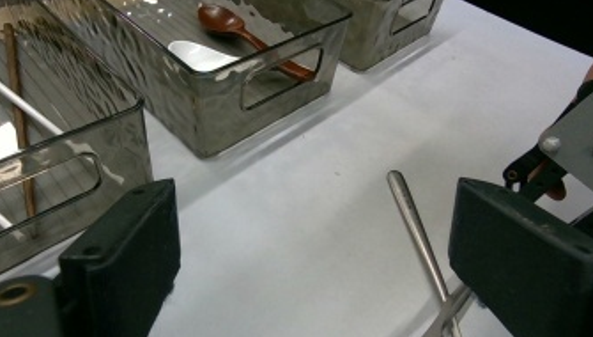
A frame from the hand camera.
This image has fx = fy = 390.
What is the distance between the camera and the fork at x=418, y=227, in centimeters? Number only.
27.1

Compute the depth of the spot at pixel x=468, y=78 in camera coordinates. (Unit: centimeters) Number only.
41.6

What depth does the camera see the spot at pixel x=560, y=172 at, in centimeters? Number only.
19.5

